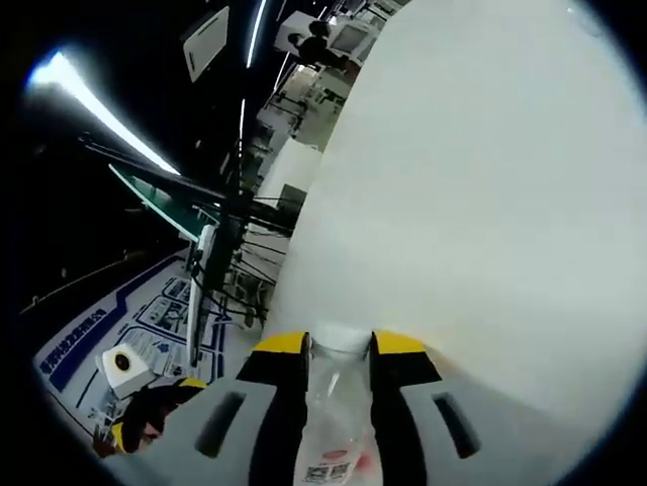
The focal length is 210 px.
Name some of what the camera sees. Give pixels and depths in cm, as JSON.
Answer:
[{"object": "white cap", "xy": [339, 338], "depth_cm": 10.1}]

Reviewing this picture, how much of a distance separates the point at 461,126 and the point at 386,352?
0.471ft

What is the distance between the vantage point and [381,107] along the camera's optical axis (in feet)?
0.77

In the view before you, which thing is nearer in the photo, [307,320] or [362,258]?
[362,258]

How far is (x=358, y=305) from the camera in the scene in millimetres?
154

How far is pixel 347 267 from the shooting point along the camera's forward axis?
7.32 inches

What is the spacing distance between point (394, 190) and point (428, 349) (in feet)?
0.38

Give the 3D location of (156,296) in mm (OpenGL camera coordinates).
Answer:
(-2774, -935, -2339)

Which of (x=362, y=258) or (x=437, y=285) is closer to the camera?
(x=437, y=285)

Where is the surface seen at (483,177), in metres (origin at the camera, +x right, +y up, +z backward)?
(0.079, 0.031, -0.091)

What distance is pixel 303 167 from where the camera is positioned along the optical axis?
1734 mm

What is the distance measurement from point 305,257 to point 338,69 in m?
3.42

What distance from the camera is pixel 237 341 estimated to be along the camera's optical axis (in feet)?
7.67

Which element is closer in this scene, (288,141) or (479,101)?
(479,101)

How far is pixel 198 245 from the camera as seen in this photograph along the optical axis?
280 millimetres

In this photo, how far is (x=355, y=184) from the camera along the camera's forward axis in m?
0.23

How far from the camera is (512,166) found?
0.07m

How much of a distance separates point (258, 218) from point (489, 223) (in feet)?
1.58
